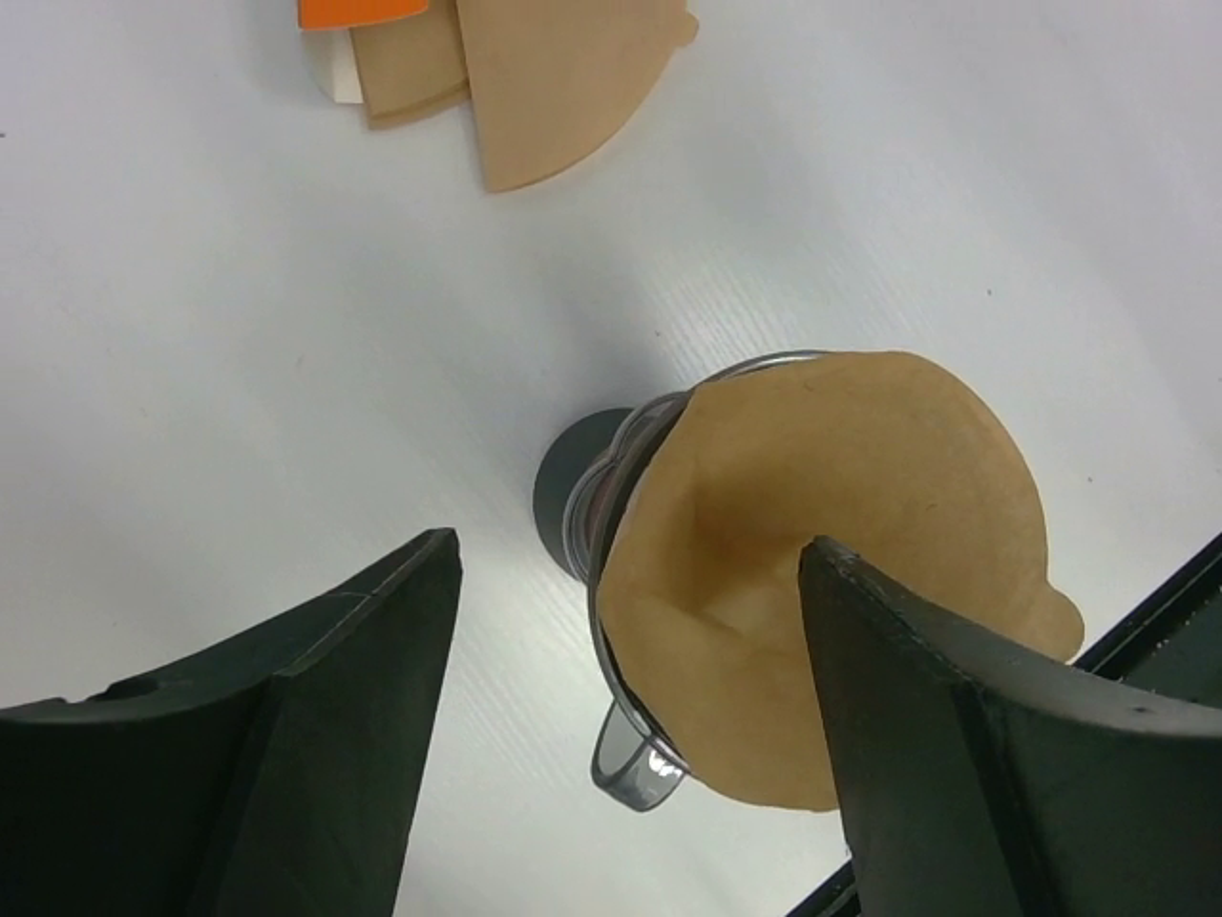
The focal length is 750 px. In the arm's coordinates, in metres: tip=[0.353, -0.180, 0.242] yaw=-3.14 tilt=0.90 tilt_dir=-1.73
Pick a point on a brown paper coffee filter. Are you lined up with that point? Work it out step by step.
Brown paper coffee filter: pixel (871, 449)
Where the gripper would land if lowered vertically: (623, 554)
Error right in the picture ≈ 0.067 m
Error up in the picture ≈ 0.022 m
Picture right, in the arm's axes = (cos(yaw), sin(yaw)) = (cos(-3.14), sin(-3.14)) = (-1.000, -0.002)
Picture up, in the arm's axes = (-sin(yaw), cos(yaw)) = (0.002, -1.000)
Move = error right × picture right + error up × picture up = 0.067 × (-1.000, -0.002) + 0.022 × (0.002, -1.000) = (-0.067, -0.022) m
New position = tip + move = (0.353, -0.180) + (-0.067, -0.022) = (0.286, -0.202) m
Distance to move = √((-0.067)² + (-0.022)²) = 0.071 m
Lined up (within 0.02 m)? 0.071 ≥ 0.02, so no
